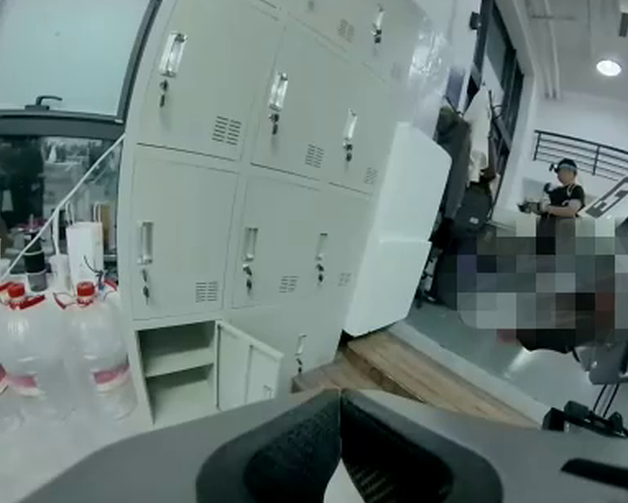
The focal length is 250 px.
* **distance point column 541, row 145 to the lockers near column 265, row 133 (centimetres):** 764
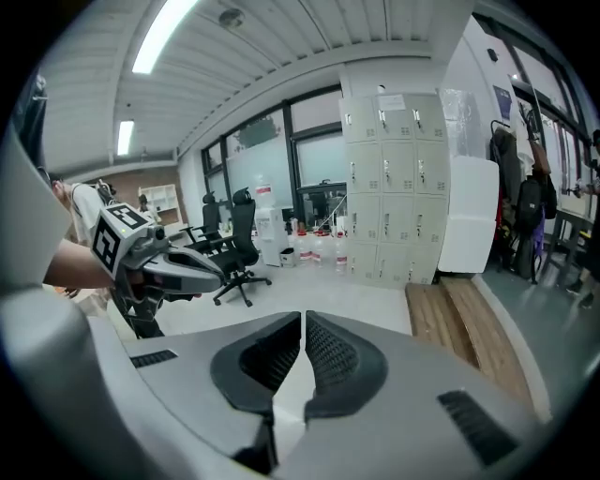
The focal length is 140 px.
* **distance the small fitting near column 384, row 171 to point column 255, row 139 (centimetres):** 260
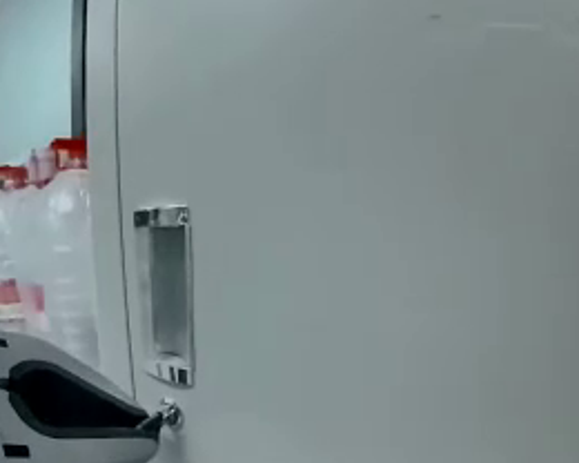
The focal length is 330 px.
* **distance point column 150, row 83 to point column 297, row 348 (centimetres):** 19
